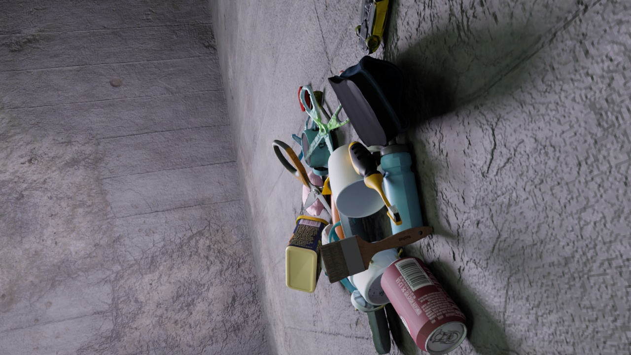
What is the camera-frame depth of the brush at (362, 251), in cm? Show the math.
Opposite edges: (324, 265), (432, 229)
True size across the line of sight ≈ 13.7 cm
Apparent size = √((432 - 324)² + (265 - 229)²) = 114 px
Focal length ≈ 450 px
Distance from the camera = focal length × true size / apparent size = 450 × 13.7 / 114 = 54.1 cm
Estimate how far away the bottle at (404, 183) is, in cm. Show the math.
Opposite edges: (392, 144), (407, 229)
True size across the line of sight ≈ 11.1 cm
Apparent size = √((407 - 392)² + (229 - 144)²) = 86 px
Distance from the camera = focal length × true size / apparent size = 450 × 11.1 / 86 = 58.1 cm
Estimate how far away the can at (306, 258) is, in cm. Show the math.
Opposite edges: (310, 216), (298, 290)
True size across the line of sight ≈ 16.7 cm
Apparent size = √((310 - 298)² + (290 - 216)²) = 75 px
Distance from the camera = focal length × true size / apparent size = 450 × 16.7 / 75 = 100.2 cm
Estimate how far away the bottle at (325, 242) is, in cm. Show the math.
Opposite edges: (329, 223), (323, 271)
True size across the line of sight ≈ 10.0 cm
Apparent size = √((329 - 323)² + (271 - 223)²) = 48 px
Distance from the camera = focal length × true size / apparent size = 450 × 10.0 / 48 = 93.8 cm
